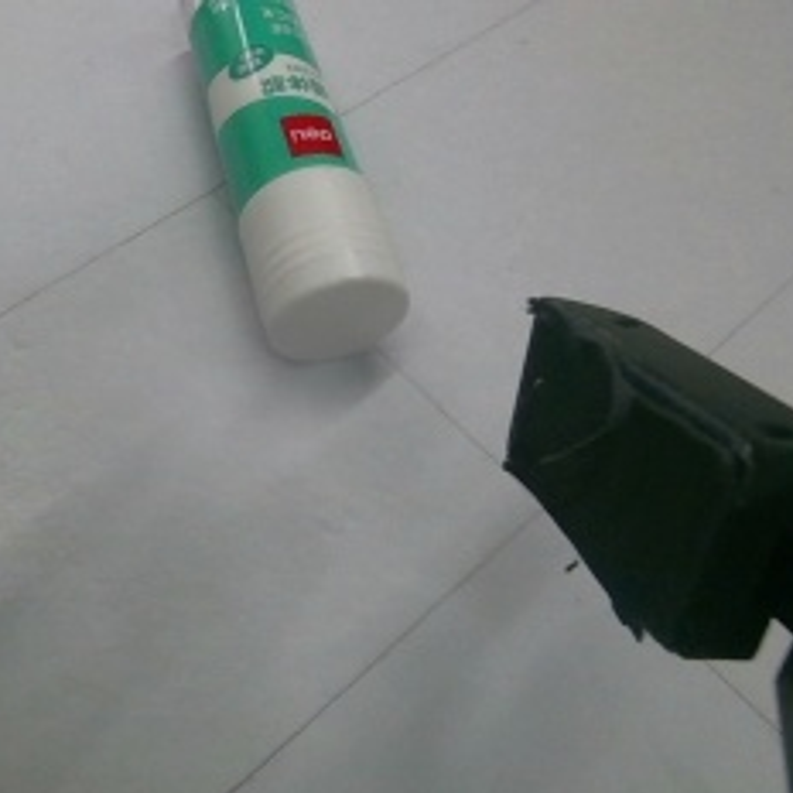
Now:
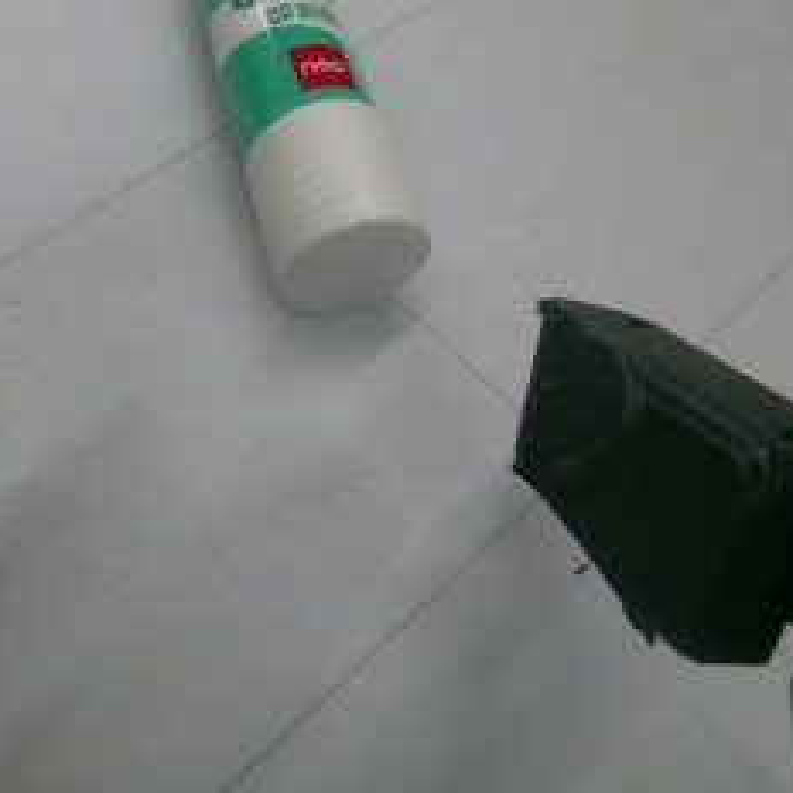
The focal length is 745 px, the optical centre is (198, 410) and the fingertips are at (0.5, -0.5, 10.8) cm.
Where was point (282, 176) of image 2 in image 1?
[272, 234]
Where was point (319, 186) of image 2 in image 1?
[307, 245]
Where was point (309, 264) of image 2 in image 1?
[296, 317]
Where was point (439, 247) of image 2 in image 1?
[419, 303]
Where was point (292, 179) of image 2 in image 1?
[282, 238]
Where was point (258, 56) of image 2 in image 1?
[252, 123]
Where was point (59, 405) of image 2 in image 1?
[60, 443]
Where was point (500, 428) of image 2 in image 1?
[474, 472]
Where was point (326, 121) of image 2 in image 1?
[314, 185]
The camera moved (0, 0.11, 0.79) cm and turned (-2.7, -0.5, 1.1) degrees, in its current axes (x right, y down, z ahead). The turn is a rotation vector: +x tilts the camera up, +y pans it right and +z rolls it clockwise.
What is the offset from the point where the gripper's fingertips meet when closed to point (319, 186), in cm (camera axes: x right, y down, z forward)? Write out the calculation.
Same point in image 1: (307, 245)
Lens distortion: small, but the shift is too small to rely on once the turn is undone
Depth: about 11.5 cm
Right of the camera = (x - centre x) * depth / focal length = (319 - 198) * 11.5 / 745 = 1.9 cm
Down from the camera = (y - centre y) * depth / focal length = (186 - 410) * 11.5 / 745 = -3.5 cm
Offset = (right, down, depth) - fingertips = (1.9, -3.5, 11.5) - (0.5, -0.5, 10.8) = (1.4, -3.0, 0.7) cm
Is that point where the fingertips would close? no
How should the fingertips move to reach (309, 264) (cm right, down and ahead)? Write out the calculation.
Same point in image 1: (296, 317)
Lens distortion: small
Without the rotation = (296, 317) rotated by (2.7, 0.5, -1.1) degrees = (301, 279)
Disparity in y = 279 - 264 = 15 px
Pixels from centre = 279 - 410 = -131 px
Depth = (focal length * move down - pixels from centre * move ahead) / disparity = (745 * 0.11 - (-131) * 0.79) / 15 = (81.95 - (-103.49)) / 15 = 185.44 / 15 = 12.4 cm
Right of the camera = (x - centre x) * depth / focal length = (309 - 198) * 12.4 / 745 = 1.8 cm
Down from the camera = (y - centre y) * depth / focal length = (264 - 410) * 12.4 / 745 = -2.4 cm
Offset = (right, down, depth) - fingertips = (1.8, -2.4, 12.4) - (0.5, -0.5, 10.8) = (1.3, -1.9, 1.6) cm
Is that point where the fingertips would close? no
